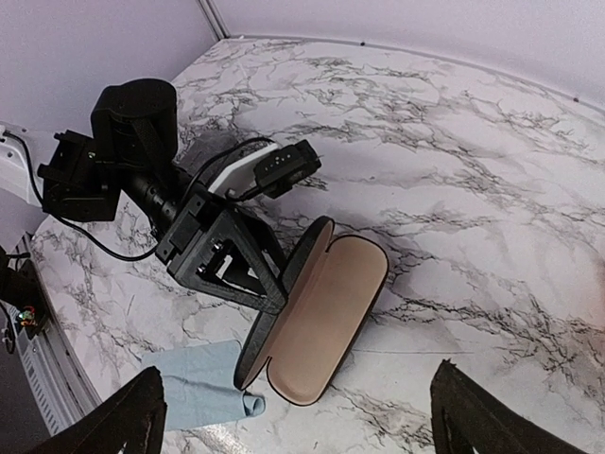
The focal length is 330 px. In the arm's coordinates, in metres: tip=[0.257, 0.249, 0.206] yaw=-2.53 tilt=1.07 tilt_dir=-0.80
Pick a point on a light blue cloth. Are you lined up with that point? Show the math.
Light blue cloth: pixel (202, 396)
Where the gripper would land, going straight down: (363, 406)
Offset right in the picture ≈ -0.160 m
Offset up in the picture ≈ 0.011 m
Picture right, in the arm's axes = (cos(yaw), sin(yaw)) = (cos(-2.53), sin(-2.53)) = (-0.819, -0.574)
Picture up, in the arm's axes = (-sin(yaw), cos(yaw)) = (0.574, -0.819)
Move = offset right × picture right + offset up × picture up = -0.160 × (-0.819, -0.574) + 0.011 × (0.574, -0.819) = (0.137, 0.083) m
Goal = tip + move = (0.257, 0.249) + (0.137, 0.083) = (0.394, 0.332) m
Distance to move = √(0.137² + 0.083²) = 0.160 m
Lined up (within 0.02 m)? 0.160 ≥ 0.02, so no
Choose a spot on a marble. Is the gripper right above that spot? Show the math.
Marble: pixel (467, 169)
Where the gripper would land, going straight down: (363, 406)
Offset right in the picture ≈ 0.153 m
Offset up in the picture ≈ 0.234 m
Picture right, in the arm's axes = (cos(yaw), sin(yaw)) = (cos(-2.53), sin(-2.53)) = (-0.819, -0.574)
Picture up, in the arm's axes = (-sin(yaw), cos(yaw)) = (0.574, -0.819)
Move = offset right × picture right + offset up × picture up = 0.153 × (-0.819, -0.574) + 0.234 × (0.574, -0.819) = (0.009, -0.279) m
Goal = tip + move = (0.257, 0.249) + (0.009, -0.279) = (0.266, -0.030) m
Distance to move = √(0.009² + (-0.279)²) = 0.279 m
Lined up (within 0.02 m)? 0.279 ≥ 0.02, so no
